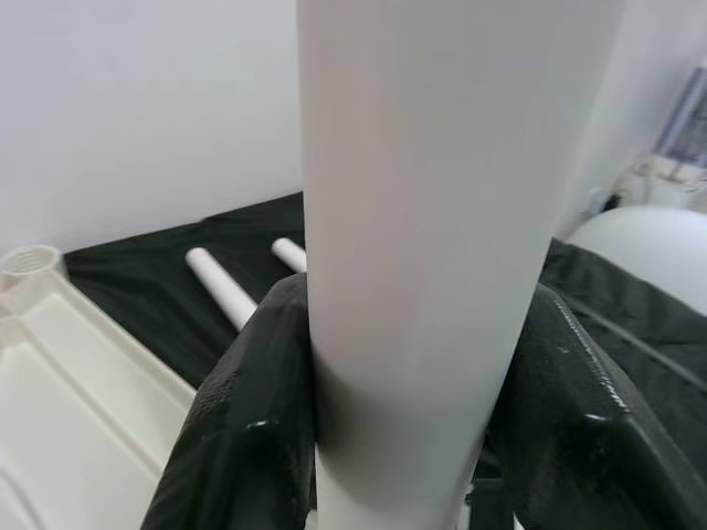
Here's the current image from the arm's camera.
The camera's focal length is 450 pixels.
Judging by depth only, is point (18, 477) nearer to the viewer than point (181, 278)? -> yes
what depth is point (419, 324) at
Report lengths in m. Answer in a sentence. -> I'd say 0.057 meters.
How far away from the viewer does point (7, 262) sit (m)? Answer in a sentence. -> It's roughly 0.442 meters from the lens.
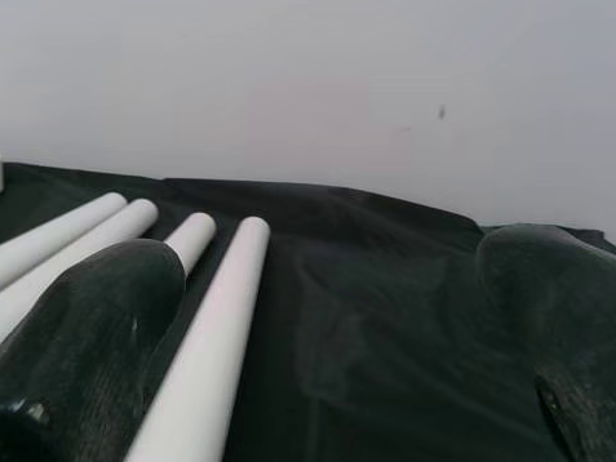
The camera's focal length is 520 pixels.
Judging by depth only, is point (310, 363) nearer to the viewer than point (45, 352)? -> no
what depth is point (38, 236) at
Report lengths in m. Answer in a sentence. -> I'd say 0.383 meters.
How far away from the viewer does point (333, 441) sit (m)? Answer in a sentence. -> It's roughly 0.260 meters from the lens.
